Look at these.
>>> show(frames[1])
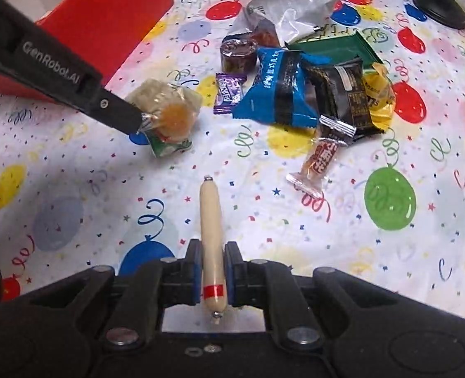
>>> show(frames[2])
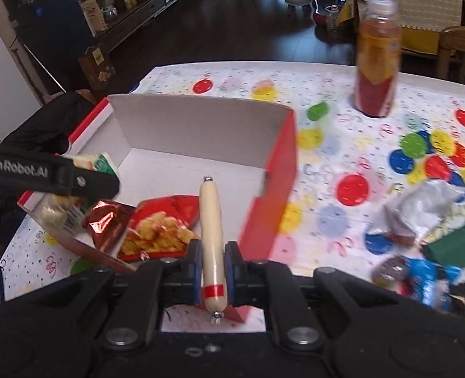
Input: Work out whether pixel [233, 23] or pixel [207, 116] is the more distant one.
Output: Pixel [233, 23].
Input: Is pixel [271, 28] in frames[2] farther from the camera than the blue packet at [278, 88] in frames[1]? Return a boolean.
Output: True
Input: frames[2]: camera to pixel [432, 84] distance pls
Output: 465 millimetres.
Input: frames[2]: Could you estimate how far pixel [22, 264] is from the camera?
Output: 374 millimetres.
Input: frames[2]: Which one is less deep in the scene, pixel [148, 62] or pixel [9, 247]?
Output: Pixel [9, 247].
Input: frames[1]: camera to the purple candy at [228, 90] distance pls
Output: 254 millimetres.
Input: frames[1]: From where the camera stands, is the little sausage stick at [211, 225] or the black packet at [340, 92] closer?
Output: The little sausage stick.
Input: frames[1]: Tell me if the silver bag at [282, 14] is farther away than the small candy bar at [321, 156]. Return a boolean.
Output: True
